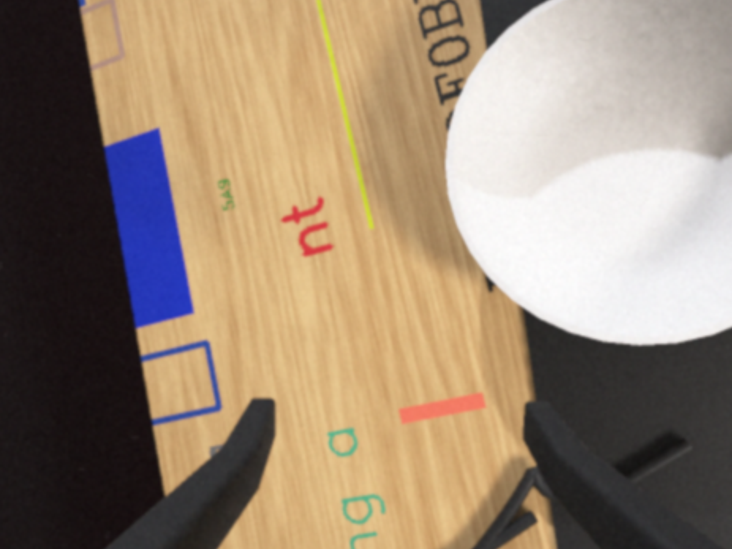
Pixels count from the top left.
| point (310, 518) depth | 29.6 centimeters |
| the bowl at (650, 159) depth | 25.6 centimeters |
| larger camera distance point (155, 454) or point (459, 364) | point (155, 454) |
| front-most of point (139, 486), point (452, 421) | point (452, 421) |
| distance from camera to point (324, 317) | 29.9 centimeters |
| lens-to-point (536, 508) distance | 26.9 centimeters |
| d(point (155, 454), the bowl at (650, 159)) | 63.7 centimeters |
